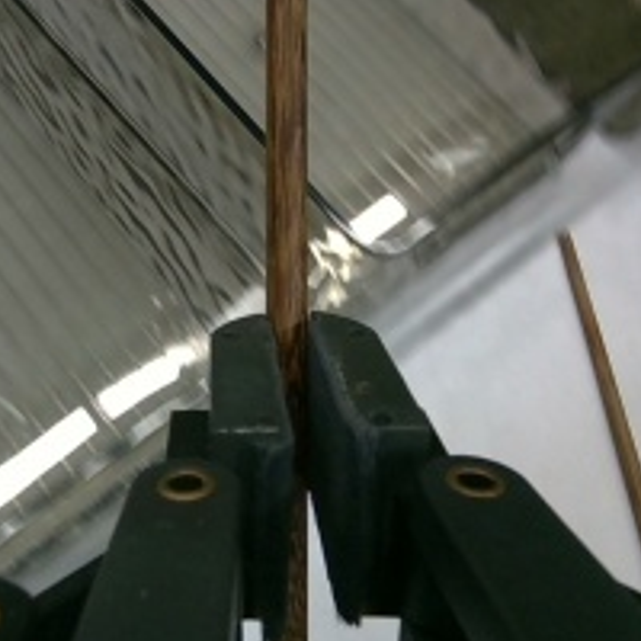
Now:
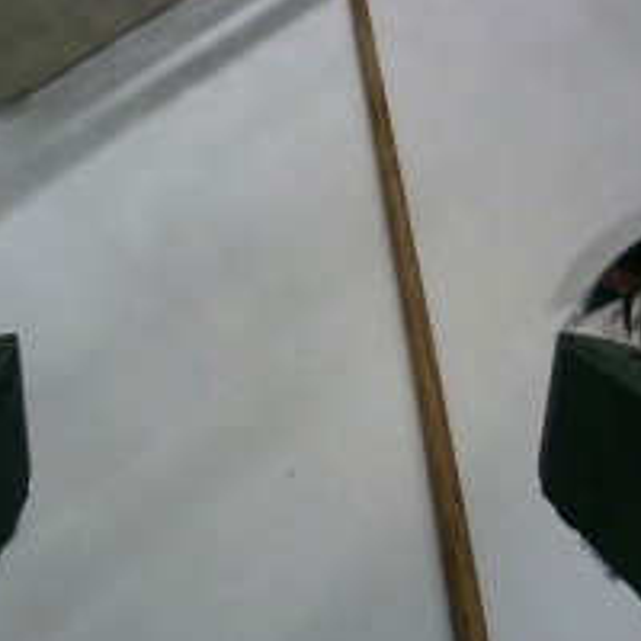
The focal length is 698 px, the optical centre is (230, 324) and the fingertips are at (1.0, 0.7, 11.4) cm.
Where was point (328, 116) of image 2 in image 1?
[556, 339]
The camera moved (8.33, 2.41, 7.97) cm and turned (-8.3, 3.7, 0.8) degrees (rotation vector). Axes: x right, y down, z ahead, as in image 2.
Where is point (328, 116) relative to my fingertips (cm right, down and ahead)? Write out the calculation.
Match in image 1: (556, 339)
Lens distortion: small
Corrected for the turn = (556, 339) rotated by (8.3, -3.7, -0.8) degrees = (504, 234)
Shift in x = 504 - 328 = 176 px
Pixels from centre = 504 - 230 = 274 px
Depth = (focal length * move right - pixels from centre * move ahead) / shift = (698 * 8.33 - 274 * 7.97) / 176 = (5814.34 - 2183.78) / 176 = 3630.56 / 176 = 20.6 cm
Right of the camera = (x - centre x) * depth / focal length = (328 - 230) * 20.6 / 698 = 2.9 cm
Down from the camera = (y - centre y) * depth / focal length = (116 - 324) * 20.6 / 698 = -6.1 cm
Offset = (right, down, depth) - fingertips = (2.9, -6.1, 20.6) - (1.0, 0.7, 11.4) = (1.9, -6.8, 9.2) cm
Would the fingertips close on that exact spot? no
